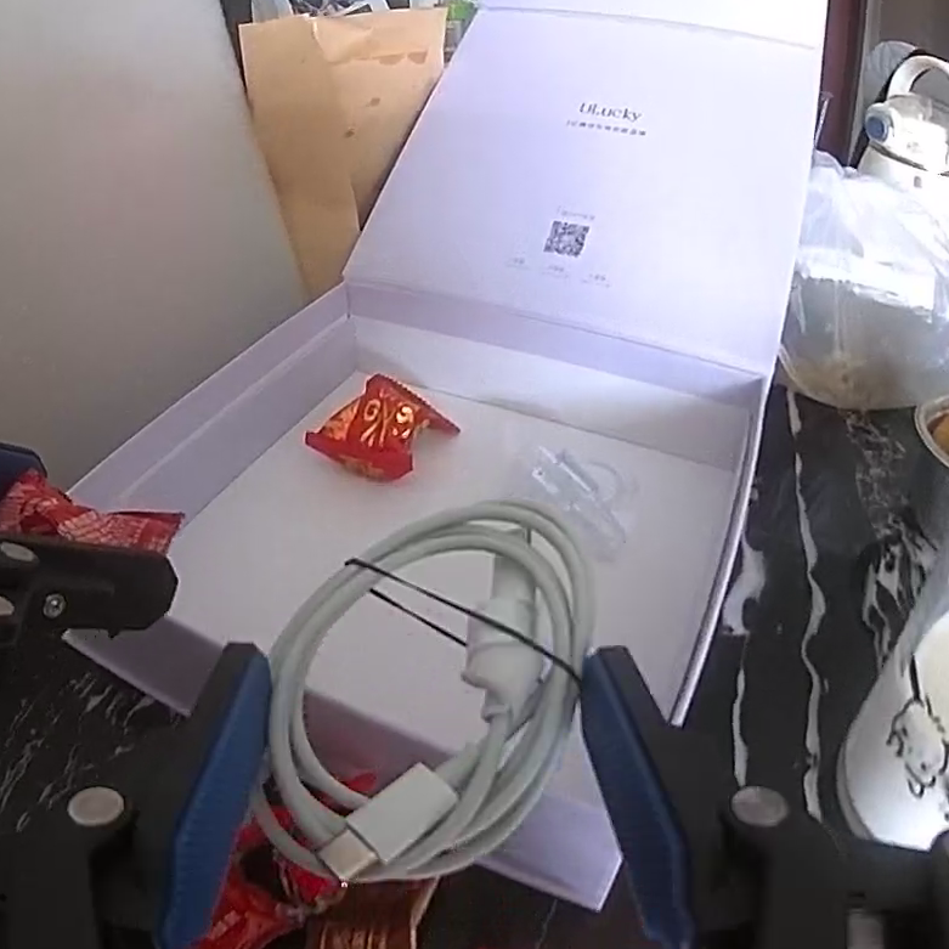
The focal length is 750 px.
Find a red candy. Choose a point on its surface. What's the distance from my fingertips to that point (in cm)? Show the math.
Where the fingertips would meet: pixel (428, 670), depth ~ 12.9 cm
Red candy: pixel (382, 428), depth ~ 33.3 cm
Forward = object depth - fingertip depth = 33.3 - 12.9 = 20.4 cm
Right of the fingertips ~ -1.9 cm
Down from the fingertips ~ -5.3 cm
Distance = sqrt(forward**2 + right**2 + down**2) = sqrt(20.4**2 + (-1.9)**2 + (-5.3)**2) = 21.2 cm
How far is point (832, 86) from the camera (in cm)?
313.6
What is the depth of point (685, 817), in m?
0.075
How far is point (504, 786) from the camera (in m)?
0.112
